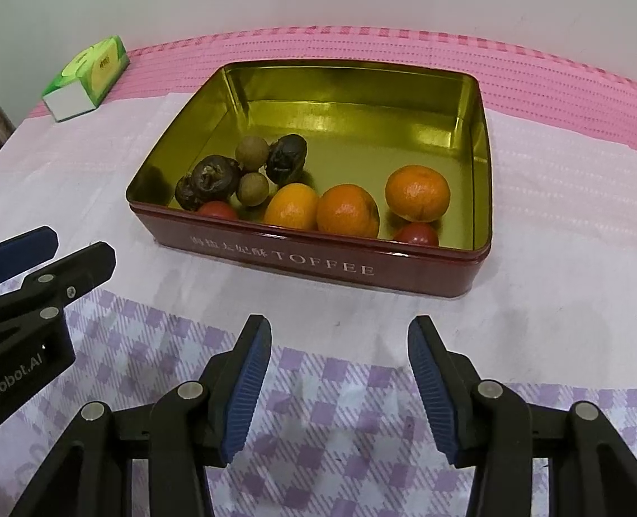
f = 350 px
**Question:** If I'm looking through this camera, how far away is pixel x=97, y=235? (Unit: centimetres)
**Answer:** about 26.5 centimetres

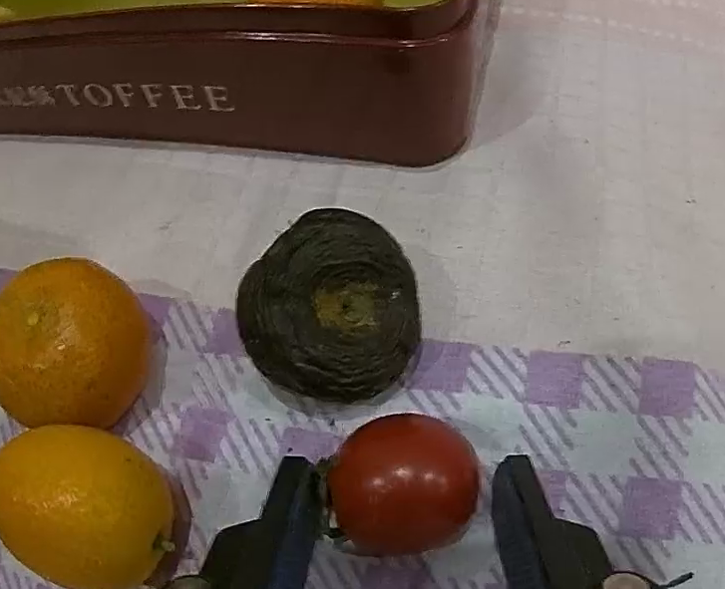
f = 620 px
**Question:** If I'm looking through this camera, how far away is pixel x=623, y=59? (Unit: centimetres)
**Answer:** about 17.8 centimetres

